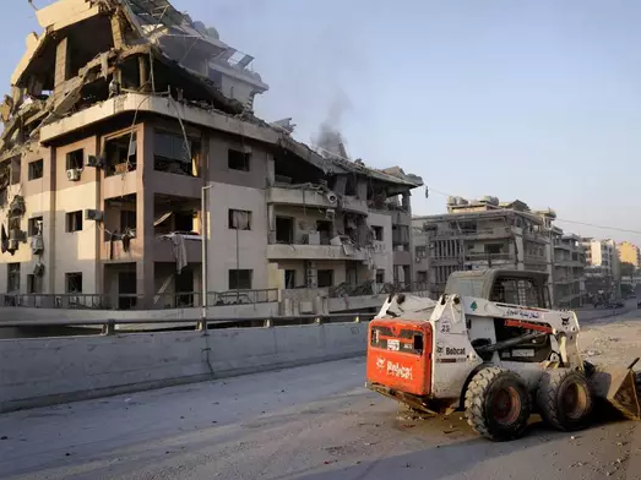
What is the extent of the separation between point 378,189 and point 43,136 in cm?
2502

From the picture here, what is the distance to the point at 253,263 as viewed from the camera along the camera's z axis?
1152 inches

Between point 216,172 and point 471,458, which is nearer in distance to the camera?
point 471,458

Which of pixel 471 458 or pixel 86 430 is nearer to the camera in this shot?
pixel 471 458

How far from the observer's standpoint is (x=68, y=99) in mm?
28695

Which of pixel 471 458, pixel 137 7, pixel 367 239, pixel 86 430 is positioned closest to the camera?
pixel 471 458

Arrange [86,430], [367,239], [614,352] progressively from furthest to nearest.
[367,239] > [614,352] > [86,430]

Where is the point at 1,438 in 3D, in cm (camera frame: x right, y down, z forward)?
(-435, 272, 701)

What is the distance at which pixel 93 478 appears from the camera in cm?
570

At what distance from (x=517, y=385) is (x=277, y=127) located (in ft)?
87.5

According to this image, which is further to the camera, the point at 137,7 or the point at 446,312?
the point at 137,7

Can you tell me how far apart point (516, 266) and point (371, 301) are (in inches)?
1342

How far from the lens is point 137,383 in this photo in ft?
33.3

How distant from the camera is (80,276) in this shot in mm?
29578

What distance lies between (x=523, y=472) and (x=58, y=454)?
571 centimetres

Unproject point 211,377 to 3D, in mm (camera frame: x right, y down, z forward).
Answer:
(-2489, 3155, 11606)

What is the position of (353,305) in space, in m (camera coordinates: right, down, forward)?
(2.16, 4.25, 32.58)

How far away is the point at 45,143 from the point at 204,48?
13100mm

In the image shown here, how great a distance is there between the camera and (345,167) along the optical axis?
37401mm

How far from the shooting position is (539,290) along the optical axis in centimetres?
885

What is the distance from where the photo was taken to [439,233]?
2509 inches

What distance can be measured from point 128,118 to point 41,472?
2355cm

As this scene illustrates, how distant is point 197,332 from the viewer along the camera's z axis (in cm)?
1163
